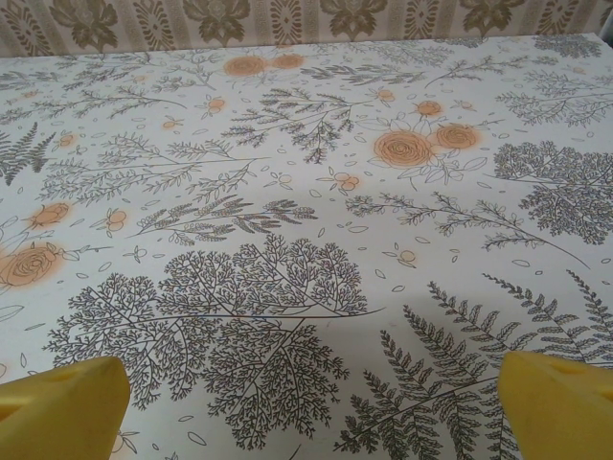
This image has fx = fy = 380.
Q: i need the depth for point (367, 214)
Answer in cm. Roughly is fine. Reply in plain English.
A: Point (367, 214) appears at a camera distance of 22 cm.
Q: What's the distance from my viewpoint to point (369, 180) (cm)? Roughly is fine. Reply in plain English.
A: Measured from the camera, point (369, 180) is 24 cm away.
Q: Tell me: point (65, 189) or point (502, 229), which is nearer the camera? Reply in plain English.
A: Looking at point (65, 189) and point (502, 229), the camera sits closer to point (502, 229).
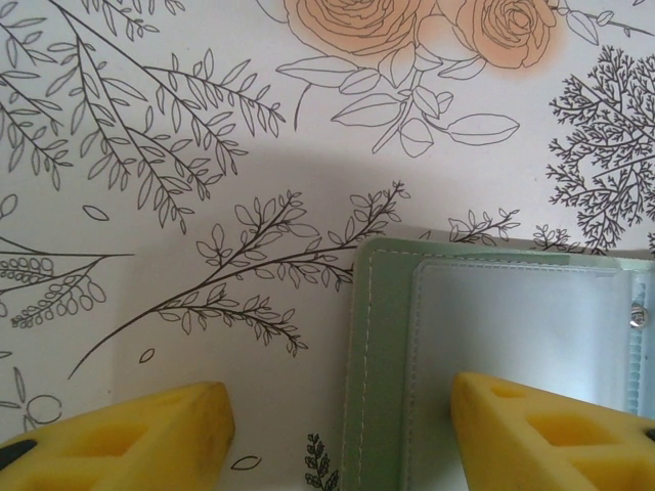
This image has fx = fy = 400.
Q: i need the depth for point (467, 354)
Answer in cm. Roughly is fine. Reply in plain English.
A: Point (467, 354) appears at a camera distance of 10 cm.
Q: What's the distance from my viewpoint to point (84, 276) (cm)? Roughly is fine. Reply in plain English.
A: Measured from the camera, point (84, 276) is 9 cm away.
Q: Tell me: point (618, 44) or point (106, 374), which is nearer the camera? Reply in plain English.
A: Looking at point (618, 44) and point (106, 374), the camera sits closer to point (106, 374).
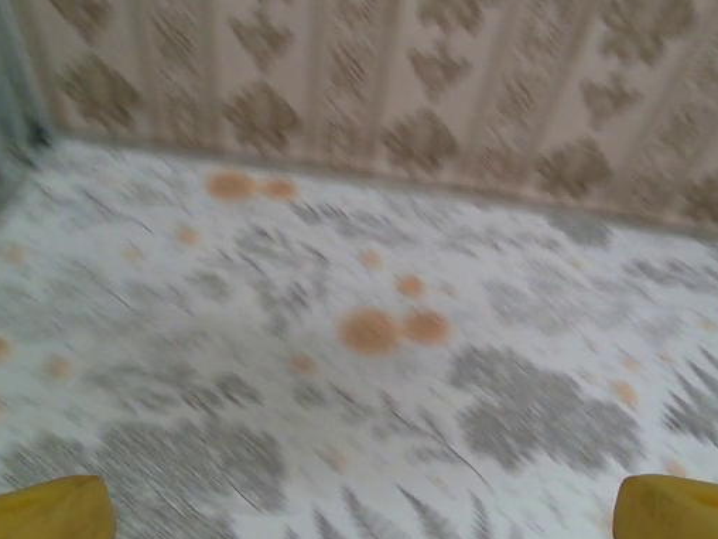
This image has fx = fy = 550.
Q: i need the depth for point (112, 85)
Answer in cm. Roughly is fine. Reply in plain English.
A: Point (112, 85) appears at a camera distance of 48 cm.
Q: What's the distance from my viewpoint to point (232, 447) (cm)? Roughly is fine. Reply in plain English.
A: Measured from the camera, point (232, 447) is 31 cm away.
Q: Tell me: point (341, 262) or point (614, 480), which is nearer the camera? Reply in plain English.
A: Looking at point (341, 262) and point (614, 480), the camera sits closer to point (614, 480).
